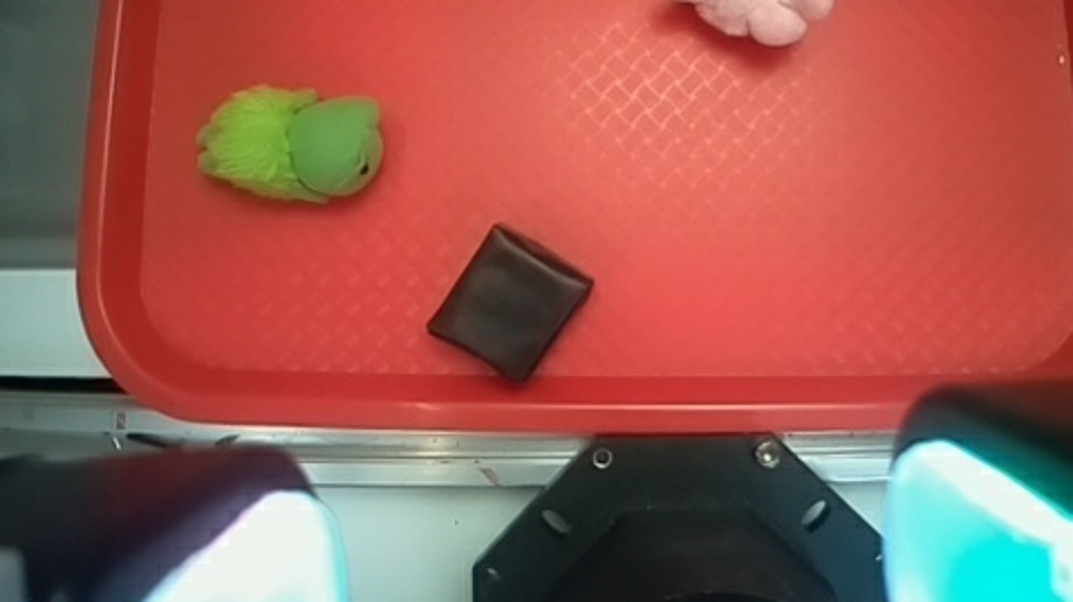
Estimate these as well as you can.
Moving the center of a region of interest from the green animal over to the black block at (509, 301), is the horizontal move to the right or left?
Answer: Right.
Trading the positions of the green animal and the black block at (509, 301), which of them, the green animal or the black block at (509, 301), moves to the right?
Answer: The green animal.
